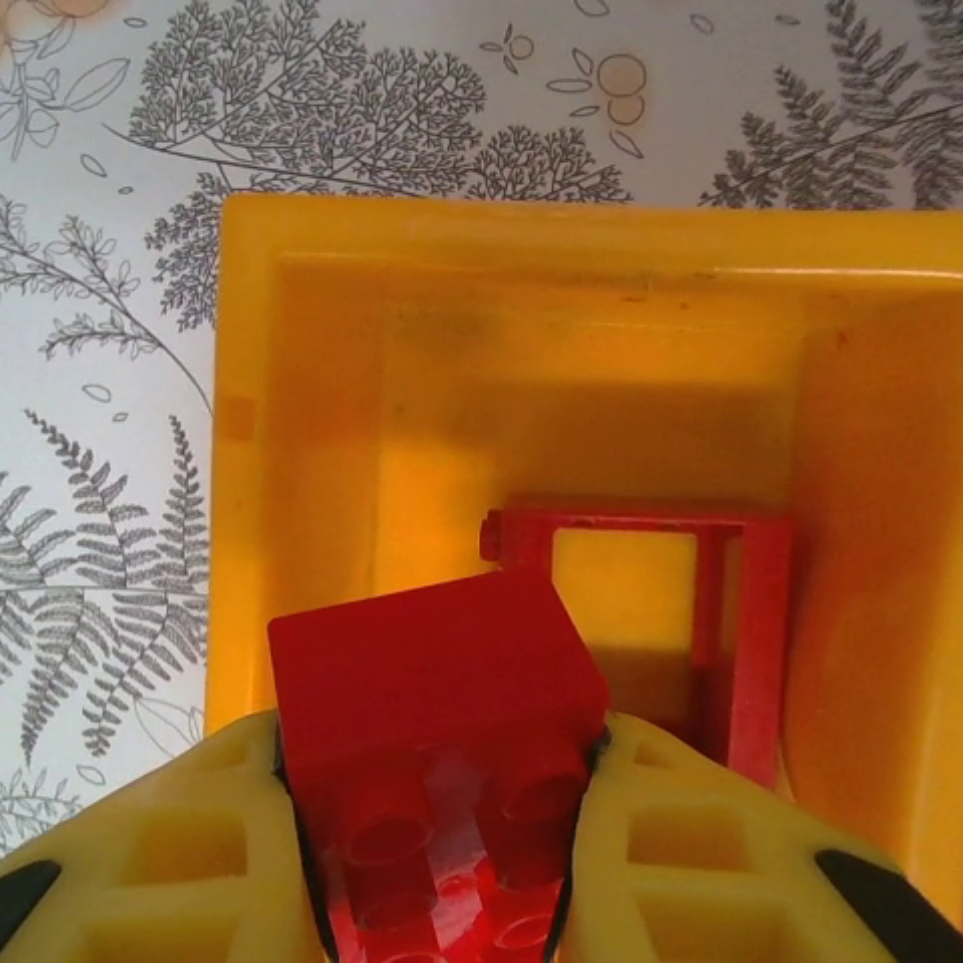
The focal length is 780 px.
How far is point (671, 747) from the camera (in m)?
0.082
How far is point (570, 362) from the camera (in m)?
0.187
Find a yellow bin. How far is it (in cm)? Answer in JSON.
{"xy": [245, 502], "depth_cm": 12.5}
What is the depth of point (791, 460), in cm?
17.7
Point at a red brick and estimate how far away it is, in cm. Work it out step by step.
Pixel: (424, 663)
Edge pixels: (290, 791), (591, 759)
Span in pixels = sqrt((591 - 290)**2 + (791 - 759)**2) = 303 px
True span ~ 3.1 cm
Distance from the camera = focal length * true span / span in pixels = 780 * 3.1 / 303 = 8.0 cm
